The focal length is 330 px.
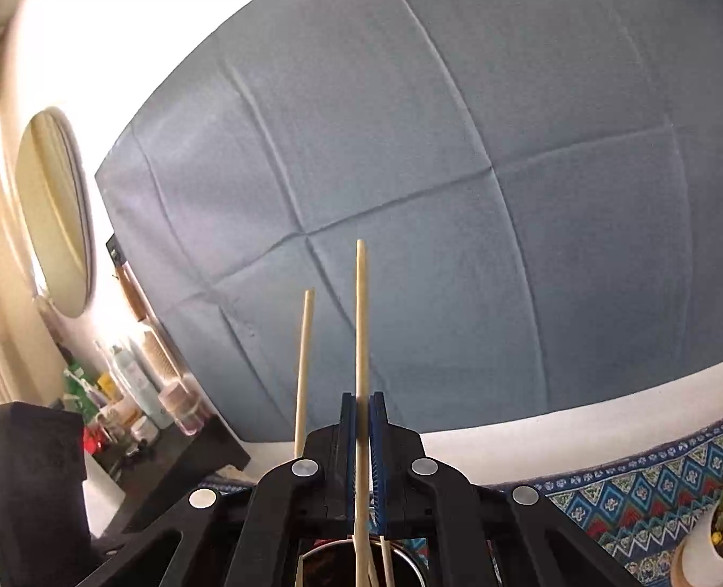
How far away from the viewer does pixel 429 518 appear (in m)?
0.061

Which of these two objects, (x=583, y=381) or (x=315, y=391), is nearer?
(x=583, y=381)

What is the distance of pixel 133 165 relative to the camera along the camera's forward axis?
40.8 cm

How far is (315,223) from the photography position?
0.352 metres

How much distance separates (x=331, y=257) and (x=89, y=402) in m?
0.959

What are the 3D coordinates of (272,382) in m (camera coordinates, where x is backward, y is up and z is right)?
(-0.489, -0.138, -0.140)

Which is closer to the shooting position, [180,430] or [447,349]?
[447,349]

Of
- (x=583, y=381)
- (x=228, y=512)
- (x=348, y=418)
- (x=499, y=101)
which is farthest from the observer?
(x=583, y=381)

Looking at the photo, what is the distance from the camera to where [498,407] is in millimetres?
376

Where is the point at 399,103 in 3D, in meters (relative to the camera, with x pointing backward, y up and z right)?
(-0.275, 0.182, 0.037)

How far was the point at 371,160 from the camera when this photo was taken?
306 mm

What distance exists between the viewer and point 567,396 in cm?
33.6

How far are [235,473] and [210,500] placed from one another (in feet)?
1.980

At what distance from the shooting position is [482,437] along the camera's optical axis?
15.41 inches

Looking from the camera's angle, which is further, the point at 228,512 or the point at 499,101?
the point at 499,101

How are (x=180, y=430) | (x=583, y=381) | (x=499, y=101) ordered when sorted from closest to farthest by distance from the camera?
(x=499, y=101)
(x=583, y=381)
(x=180, y=430)

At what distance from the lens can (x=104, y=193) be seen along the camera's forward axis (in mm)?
457

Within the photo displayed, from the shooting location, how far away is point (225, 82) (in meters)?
0.314

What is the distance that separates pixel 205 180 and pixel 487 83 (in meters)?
0.348

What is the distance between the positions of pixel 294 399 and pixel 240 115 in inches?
16.18

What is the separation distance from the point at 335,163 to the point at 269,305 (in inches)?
8.04

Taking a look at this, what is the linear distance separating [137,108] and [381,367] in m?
0.539

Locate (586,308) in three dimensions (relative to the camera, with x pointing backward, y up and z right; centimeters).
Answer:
(-28.8, -1.0, 23.7)
